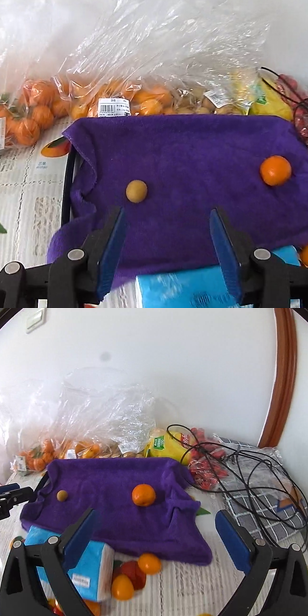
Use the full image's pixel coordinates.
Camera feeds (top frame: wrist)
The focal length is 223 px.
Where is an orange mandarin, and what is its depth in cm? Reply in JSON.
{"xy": [275, 170], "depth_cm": 27.0}
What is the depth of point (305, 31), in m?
0.360
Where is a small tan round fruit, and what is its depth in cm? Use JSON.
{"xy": [135, 191], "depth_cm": 24.4}
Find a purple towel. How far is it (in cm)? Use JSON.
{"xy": [201, 172], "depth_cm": 29.5}
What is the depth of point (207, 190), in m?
0.277
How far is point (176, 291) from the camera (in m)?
0.147
